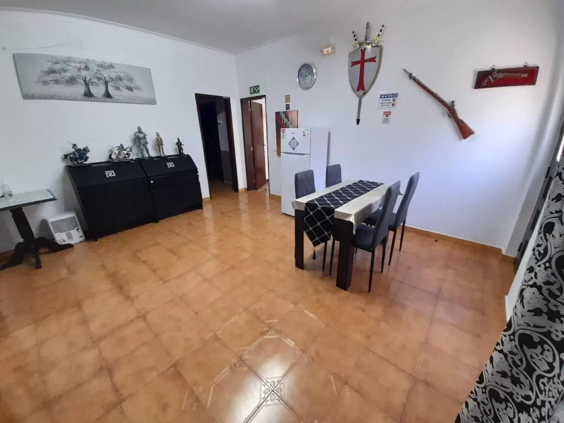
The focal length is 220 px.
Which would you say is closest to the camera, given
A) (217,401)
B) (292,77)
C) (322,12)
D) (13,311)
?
(217,401)

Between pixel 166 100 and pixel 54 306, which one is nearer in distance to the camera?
pixel 54 306

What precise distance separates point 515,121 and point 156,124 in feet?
15.6

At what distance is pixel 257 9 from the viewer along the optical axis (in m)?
2.74

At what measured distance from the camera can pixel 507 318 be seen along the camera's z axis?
178cm

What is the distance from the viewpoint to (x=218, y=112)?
5.36 m

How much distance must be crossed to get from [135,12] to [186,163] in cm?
199

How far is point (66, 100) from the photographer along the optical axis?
2.91m

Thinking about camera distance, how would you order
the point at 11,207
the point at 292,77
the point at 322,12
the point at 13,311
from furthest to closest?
the point at 292,77 → the point at 322,12 → the point at 11,207 → the point at 13,311

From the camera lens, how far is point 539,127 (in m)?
2.17

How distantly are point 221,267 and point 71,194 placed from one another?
2.53 metres

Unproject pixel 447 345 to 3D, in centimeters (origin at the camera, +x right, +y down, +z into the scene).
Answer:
(115, 93, 155)

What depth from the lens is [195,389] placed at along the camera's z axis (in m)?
1.31

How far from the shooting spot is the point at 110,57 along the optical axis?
3152 millimetres

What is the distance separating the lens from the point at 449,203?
9.18 feet

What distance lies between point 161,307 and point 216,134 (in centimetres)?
482

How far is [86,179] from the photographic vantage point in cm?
291

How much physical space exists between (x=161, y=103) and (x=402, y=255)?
4.29 metres

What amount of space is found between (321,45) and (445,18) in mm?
1520

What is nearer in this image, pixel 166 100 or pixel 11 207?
pixel 11 207

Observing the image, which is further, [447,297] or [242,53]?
[242,53]

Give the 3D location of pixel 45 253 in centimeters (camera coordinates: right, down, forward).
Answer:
(-299, 53, 282)

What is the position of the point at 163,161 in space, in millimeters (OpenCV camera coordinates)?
(-1945, -817, 3678)
